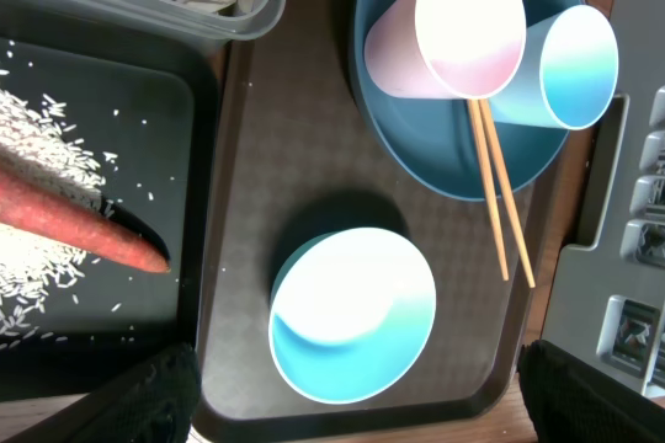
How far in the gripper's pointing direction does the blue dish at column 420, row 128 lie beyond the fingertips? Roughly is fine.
Ignoring sideways offset, the blue dish at column 420, row 128 is ahead of the fingertips along the tool axis by 24 cm.

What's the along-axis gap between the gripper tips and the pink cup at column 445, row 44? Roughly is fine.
The gripper's remaining advance to be level with the pink cup at column 445, row 44 is 21 cm.

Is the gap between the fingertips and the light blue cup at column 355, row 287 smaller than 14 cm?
no

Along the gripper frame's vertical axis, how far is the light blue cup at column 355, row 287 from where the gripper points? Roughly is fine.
The up/down move of the end effector in its own frame that lines it up with the light blue cup at column 355, row 287 is 11 cm down.

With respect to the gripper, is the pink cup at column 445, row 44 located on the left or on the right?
Relative to the end effector, the pink cup at column 445, row 44 falls on the right.

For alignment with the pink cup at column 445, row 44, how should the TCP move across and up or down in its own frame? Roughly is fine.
Aligning the claw with the pink cup at column 445, row 44 in gripper coordinates takes 6 cm to the right and 6 cm up.

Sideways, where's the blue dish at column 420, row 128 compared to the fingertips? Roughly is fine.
The sideways correction needed to align the end effector with the blue dish at column 420, row 128 is 5 cm to the right.

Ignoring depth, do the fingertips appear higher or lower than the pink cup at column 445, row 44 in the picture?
In the picture, the fingertips appear lower than the pink cup at column 445, row 44.

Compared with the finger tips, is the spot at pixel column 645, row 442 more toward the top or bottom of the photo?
The spot at pixel column 645, row 442 is closer to the bottom edge than the finger tips.

